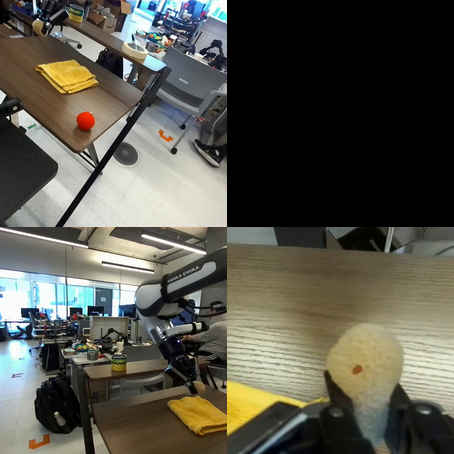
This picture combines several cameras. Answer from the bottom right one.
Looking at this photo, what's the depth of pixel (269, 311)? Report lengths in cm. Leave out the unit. 33.8
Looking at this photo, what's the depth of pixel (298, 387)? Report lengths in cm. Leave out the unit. 31.3
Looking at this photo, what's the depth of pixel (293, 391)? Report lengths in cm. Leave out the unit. 31.2
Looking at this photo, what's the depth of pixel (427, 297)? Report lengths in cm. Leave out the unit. 34.0
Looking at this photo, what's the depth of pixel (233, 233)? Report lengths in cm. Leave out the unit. 137.9
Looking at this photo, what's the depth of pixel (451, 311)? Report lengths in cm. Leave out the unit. 33.5
